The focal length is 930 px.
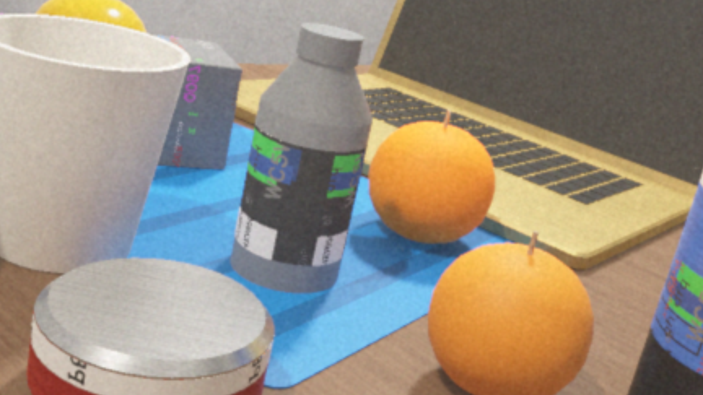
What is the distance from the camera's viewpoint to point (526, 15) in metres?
0.840

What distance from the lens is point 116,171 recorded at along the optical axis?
41.0 cm

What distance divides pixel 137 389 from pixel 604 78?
590 mm

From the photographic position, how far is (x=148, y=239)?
477 mm

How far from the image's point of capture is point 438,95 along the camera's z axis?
0.879 meters

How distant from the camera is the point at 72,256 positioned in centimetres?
42.2

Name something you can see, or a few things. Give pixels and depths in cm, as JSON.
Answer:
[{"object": "cup", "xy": [70, 134], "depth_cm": 39.2}, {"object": "bottle", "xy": [305, 166], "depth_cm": 43.0}, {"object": "can", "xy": [148, 353], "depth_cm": 30.9}, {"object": "laptop", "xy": [568, 56], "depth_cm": 81.3}]

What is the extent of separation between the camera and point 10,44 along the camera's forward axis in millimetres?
438

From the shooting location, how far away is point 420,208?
51.5 cm

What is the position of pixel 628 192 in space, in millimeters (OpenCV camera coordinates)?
(216, -4, 711)

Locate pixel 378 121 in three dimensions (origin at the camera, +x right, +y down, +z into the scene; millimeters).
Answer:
(22, -63, 756)

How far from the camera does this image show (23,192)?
15.99 inches
